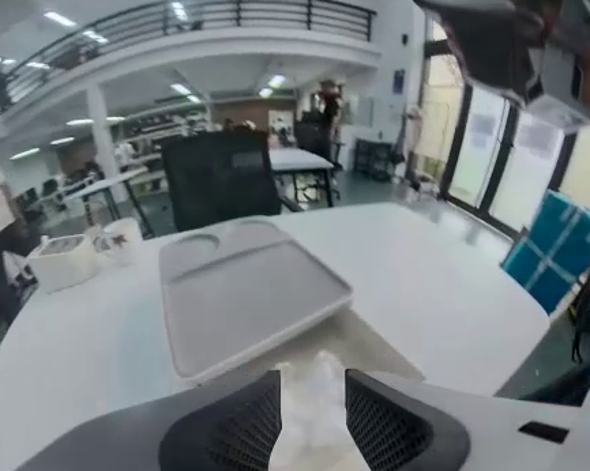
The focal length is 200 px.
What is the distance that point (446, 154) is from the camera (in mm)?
2668

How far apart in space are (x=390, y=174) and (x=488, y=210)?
6.570 ft

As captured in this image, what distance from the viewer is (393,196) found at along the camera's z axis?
3100mm

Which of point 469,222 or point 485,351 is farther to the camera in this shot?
point 469,222

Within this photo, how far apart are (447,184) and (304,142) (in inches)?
89.65

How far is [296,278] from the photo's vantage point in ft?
0.788

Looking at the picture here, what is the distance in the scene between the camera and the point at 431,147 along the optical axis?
9.495ft

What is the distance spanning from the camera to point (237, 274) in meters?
0.246

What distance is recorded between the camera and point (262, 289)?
22.5 cm

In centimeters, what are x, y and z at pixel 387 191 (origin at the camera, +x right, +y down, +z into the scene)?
(159.3, -80.8, 337.1)

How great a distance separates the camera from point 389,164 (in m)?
3.782

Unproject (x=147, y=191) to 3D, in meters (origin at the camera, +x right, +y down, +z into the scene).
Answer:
(-3.323, -1.088, 4.192)

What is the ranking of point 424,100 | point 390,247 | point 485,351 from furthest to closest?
1. point 424,100
2. point 390,247
3. point 485,351

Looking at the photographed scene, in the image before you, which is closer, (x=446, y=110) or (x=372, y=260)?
(x=372, y=260)

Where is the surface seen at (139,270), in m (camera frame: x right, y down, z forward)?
(-0.337, 0.064, 0.385)

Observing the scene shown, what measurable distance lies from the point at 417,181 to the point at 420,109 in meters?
1.271

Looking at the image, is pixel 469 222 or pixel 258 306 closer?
pixel 258 306

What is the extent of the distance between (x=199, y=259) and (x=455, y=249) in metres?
0.521

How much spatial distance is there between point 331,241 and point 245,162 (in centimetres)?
67.5

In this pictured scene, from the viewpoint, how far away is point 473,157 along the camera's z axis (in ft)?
7.514

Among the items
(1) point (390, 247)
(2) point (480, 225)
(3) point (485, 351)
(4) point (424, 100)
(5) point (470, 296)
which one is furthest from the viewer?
(4) point (424, 100)

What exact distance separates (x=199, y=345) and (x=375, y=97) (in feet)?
16.879

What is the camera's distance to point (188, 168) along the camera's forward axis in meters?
0.848
